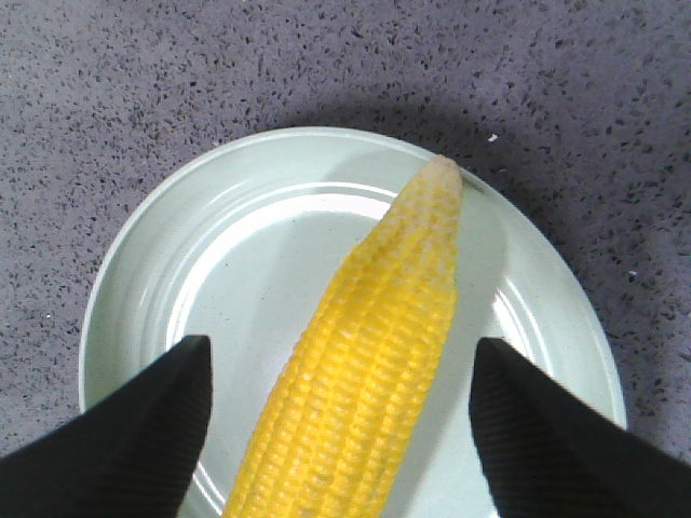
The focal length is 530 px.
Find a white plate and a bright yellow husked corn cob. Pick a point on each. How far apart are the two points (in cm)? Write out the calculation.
White plate: at (229, 254), depth ~ 20.8 cm
Bright yellow husked corn cob: at (329, 439), depth ~ 15.4 cm
Gap across the image ~ 6.7 cm
Depth gap = 20.8 - 15.4 = 5.4 cm
Distance = sqrt(gap across the image**2 + depth gap**2) = sqrt(6.7**2 + 5.4**2) = 8.6 cm
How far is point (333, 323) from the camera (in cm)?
15.7
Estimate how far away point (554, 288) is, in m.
0.16
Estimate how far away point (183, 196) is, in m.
0.20
